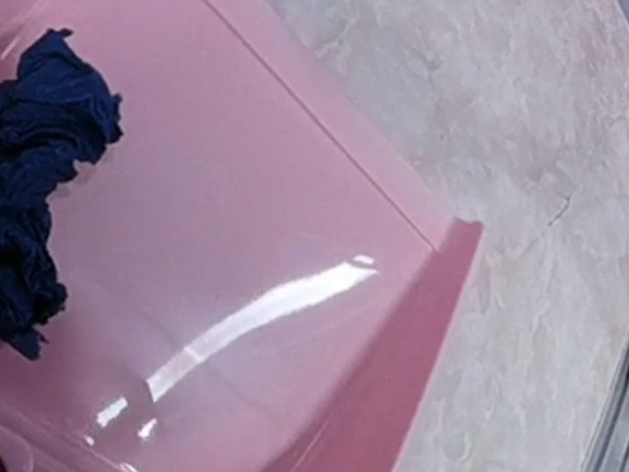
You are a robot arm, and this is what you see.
camera-to-spot at (407,360) distance = 0.190 m.
depth reading for the spot at (563,384) = 0.282 m.
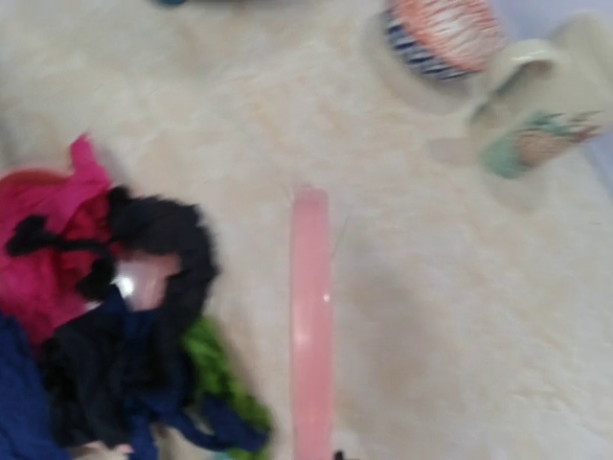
camera-to-spot at (181,366) distance = 0.253 m.
depth reading for the spot at (359,250) = 0.344 m.
